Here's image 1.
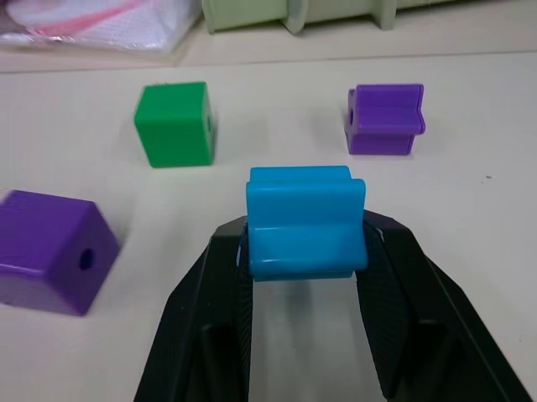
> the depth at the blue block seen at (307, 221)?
0.085 meters
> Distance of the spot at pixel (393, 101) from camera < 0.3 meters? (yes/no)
yes
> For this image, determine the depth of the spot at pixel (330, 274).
0.081 meters
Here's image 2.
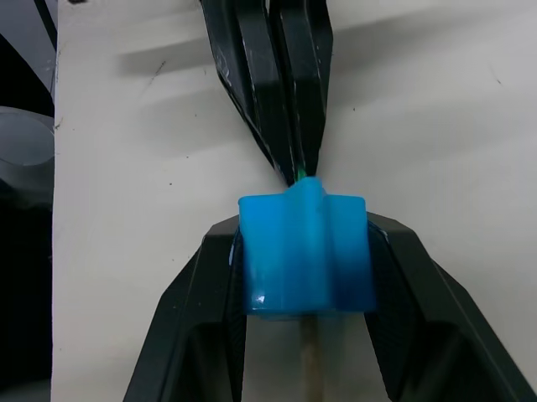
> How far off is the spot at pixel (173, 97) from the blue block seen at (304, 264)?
0.093 meters
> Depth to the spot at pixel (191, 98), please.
0.130 meters
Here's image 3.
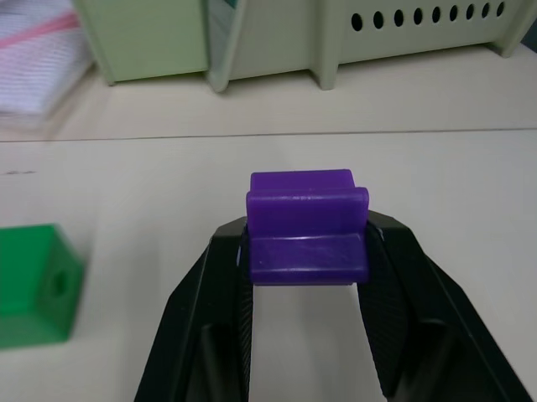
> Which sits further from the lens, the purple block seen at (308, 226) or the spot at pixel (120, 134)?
the spot at pixel (120, 134)
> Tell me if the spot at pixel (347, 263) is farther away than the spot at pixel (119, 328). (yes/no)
no
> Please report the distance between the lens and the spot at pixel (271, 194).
0.080 meters
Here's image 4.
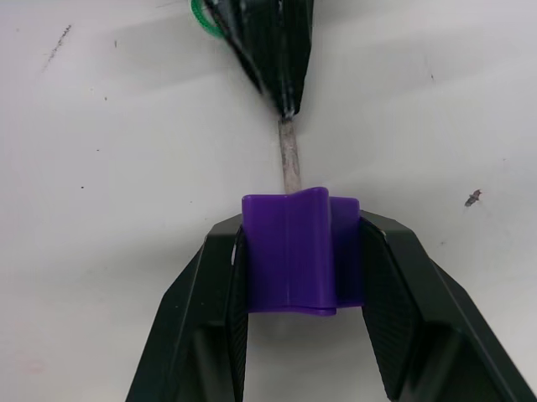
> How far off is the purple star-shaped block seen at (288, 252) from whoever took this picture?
0.083 meters
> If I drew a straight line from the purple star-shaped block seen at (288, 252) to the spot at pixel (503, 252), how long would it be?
0.073 meters
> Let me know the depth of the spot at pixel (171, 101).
0.111 meters
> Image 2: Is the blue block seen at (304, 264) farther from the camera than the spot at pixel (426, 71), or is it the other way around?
the spot at pixel (426, 71)
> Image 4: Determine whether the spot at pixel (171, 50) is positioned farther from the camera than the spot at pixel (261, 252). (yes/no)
yes
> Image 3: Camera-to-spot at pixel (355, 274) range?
0.077 meters
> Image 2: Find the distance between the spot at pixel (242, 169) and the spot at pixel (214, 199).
0.014 meters
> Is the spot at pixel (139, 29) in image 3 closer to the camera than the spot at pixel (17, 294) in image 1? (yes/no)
no
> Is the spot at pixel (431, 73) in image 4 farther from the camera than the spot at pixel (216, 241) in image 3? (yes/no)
yes
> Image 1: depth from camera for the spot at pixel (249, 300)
0.077 meters
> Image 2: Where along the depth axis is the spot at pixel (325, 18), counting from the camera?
0.097 meters
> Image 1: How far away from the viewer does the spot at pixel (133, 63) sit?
0.260 meters
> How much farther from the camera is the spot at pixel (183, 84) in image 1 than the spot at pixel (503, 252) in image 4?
0.060 meters
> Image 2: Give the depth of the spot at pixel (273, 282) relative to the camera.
0.073 meters
